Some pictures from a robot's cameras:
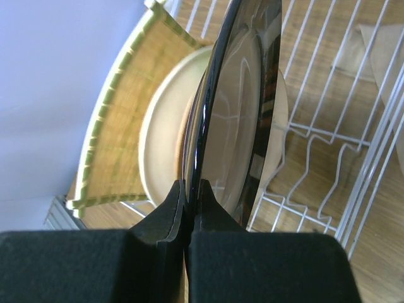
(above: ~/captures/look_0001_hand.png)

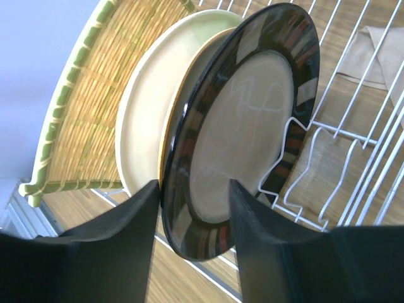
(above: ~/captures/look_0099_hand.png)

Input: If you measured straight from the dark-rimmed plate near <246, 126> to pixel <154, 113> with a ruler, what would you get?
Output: 0.075 meters.
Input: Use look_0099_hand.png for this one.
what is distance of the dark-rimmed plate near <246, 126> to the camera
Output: 0.205 meters.
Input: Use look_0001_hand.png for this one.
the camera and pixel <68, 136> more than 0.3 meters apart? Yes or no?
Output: Yes.
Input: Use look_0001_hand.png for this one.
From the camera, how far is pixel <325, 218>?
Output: 0.328 meters.
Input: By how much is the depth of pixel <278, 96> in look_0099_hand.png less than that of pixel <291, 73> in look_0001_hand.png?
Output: 0.143 meters.
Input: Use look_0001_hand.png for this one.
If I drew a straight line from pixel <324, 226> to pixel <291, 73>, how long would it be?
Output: 0.225 meters.
